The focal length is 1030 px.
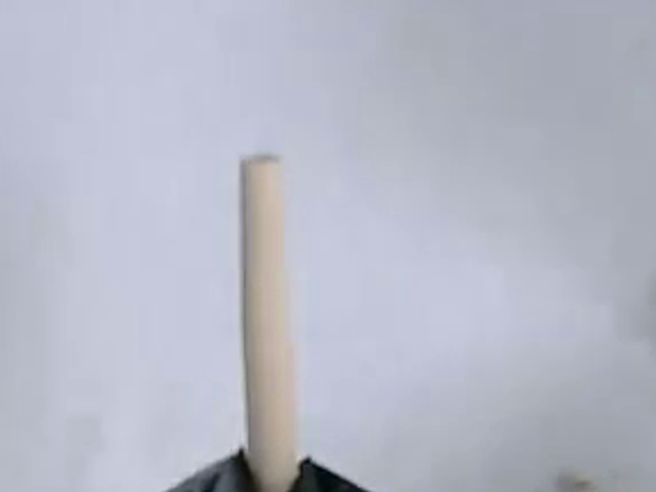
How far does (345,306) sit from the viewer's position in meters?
0.206

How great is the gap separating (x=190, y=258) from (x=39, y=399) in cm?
4.1

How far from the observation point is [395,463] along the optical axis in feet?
0.681

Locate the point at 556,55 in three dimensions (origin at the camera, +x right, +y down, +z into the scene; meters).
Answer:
(0.045, -0.037, 0.206)

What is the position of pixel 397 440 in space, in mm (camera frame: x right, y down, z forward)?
(14, 39, 207)

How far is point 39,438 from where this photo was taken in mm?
204

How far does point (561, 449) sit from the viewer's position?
209mm

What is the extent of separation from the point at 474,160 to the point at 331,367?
50 mm

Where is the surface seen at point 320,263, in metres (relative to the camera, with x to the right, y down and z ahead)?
(-0.002, 0.003, 0.205)

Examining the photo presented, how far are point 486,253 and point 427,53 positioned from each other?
0.134 ft

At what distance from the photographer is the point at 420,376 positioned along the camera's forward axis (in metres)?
0.207

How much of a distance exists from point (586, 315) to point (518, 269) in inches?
0.65

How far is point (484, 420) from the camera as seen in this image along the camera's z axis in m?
0.208

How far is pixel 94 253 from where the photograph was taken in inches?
8.01

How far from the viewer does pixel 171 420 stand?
8.09 inches

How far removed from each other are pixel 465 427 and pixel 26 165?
0.102m

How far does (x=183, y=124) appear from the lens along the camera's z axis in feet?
0.667

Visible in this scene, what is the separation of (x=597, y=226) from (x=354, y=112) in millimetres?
53
